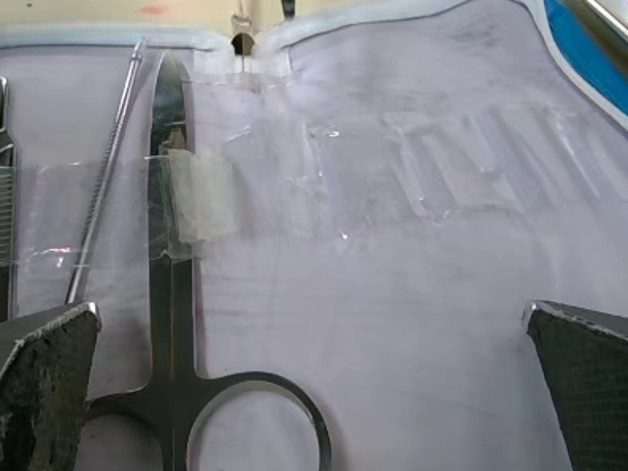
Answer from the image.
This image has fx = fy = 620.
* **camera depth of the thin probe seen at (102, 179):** 13.2 centimetres.
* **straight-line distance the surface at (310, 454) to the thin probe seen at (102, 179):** 7.5 centimetres.
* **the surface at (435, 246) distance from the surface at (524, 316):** 2.1 centimetres.
